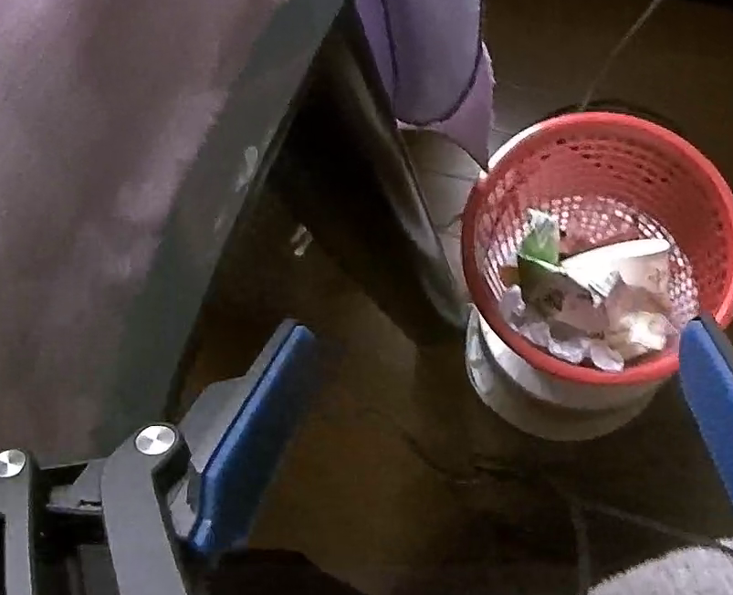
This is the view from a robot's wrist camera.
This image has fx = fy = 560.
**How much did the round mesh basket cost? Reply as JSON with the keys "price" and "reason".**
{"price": null, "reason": "The photo does not show what the basket cost, so I can't tell."}

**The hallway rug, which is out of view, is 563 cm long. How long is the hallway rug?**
The hallway rug is 563 cm long.

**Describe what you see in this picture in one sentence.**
Blue-tipped gripper fingers are in front of a red mesh basket holding crumpled trash, on a dark floor beside purple and grey fabric-like surfaces.

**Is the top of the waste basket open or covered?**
The top of the waste basket is open.

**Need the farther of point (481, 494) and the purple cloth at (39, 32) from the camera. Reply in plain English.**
That's point (481, 494).

